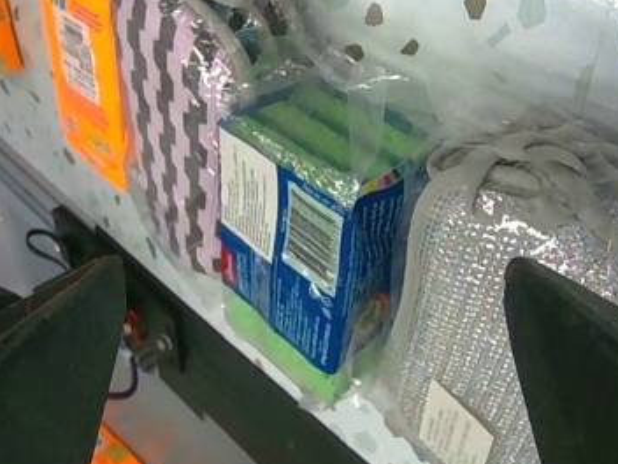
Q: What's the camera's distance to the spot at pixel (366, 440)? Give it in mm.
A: The camera is separated from the spot at pixel (366, 440) by 429 millimetres.
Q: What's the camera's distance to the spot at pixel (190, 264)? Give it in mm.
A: The camera is separated from the spot at pixel (190, 264) by 359 millimetres.
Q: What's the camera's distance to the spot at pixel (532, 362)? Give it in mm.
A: The camera is separated from the spot at pixel (532, 362) by 131 millimetres.
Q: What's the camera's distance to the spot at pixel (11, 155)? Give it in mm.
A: The camera is separated from the spot at pixel (11, 155) by 714 millimetres.
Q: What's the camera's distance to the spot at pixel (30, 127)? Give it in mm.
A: The camera is separated from the spot at pixel (30, 127) by 634 millimetres.
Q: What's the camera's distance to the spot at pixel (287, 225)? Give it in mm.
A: The camera is separated from the spot at pixel (287, 225) by 270 millimetres.
